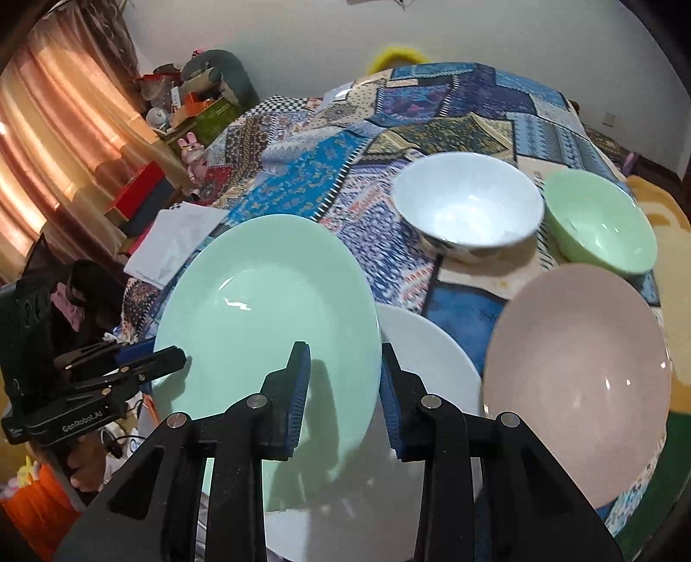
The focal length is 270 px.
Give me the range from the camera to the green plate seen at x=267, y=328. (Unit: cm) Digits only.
15.9

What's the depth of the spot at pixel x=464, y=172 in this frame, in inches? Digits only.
9.7

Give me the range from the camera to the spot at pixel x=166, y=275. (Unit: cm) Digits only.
63.7

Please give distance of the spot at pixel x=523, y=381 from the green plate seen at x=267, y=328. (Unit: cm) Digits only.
17.0

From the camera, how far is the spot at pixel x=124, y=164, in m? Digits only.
1.128

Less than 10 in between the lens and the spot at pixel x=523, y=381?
Yes

